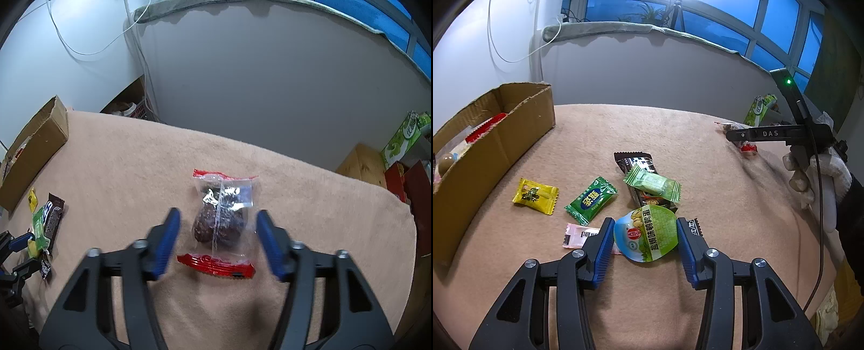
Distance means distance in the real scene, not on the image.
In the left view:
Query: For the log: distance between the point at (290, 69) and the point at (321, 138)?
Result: Looks like 30.6 centimeters.
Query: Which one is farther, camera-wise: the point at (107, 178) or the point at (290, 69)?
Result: That would be the point at (290, 69).
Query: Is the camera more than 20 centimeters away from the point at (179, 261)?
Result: nope
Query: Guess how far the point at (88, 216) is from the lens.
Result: Looks like 13.4 centimeters.
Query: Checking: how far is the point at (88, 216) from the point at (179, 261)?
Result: Roughly 11.5 centimeters.
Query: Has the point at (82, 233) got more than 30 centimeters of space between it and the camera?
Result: nope
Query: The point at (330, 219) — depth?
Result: About 12.0 centimeters from the camera.
